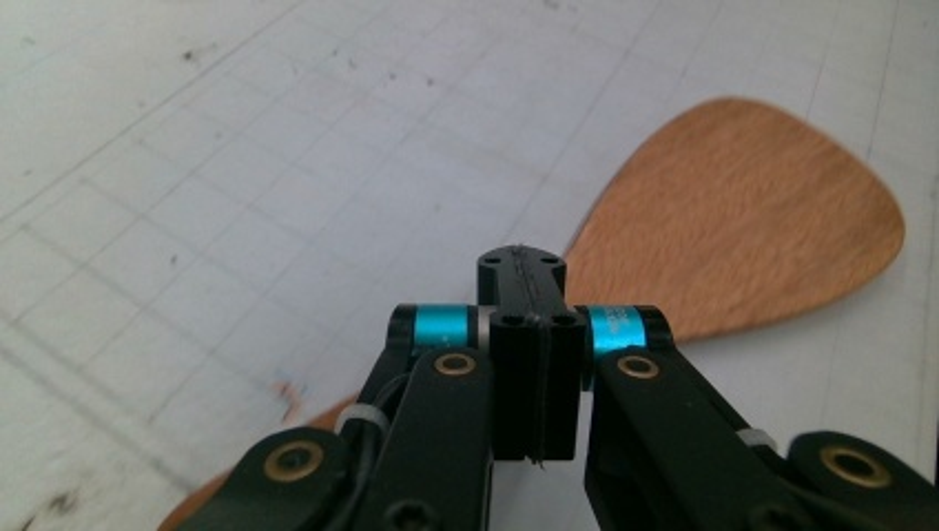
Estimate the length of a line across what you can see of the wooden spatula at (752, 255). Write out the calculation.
Physical size ≈ 7.0 cm
Endpoints: (622, 169), (823, 302)
Size in the image = sqrt((823 - 622)^2 + (302 - 169)^2) = 241 px
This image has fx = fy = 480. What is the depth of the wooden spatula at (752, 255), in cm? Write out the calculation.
Depth = focal length * physical size / size in the image = 480 * 7.0 / 241 = 13.9 cm
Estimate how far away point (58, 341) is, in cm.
12.1
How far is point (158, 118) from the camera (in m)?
0.160
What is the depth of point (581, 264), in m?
0.133
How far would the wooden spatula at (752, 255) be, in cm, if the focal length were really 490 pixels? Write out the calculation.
Depth = focal length * physical size / size in the image = 490 * 7.0 / 241 = 14.2 cm
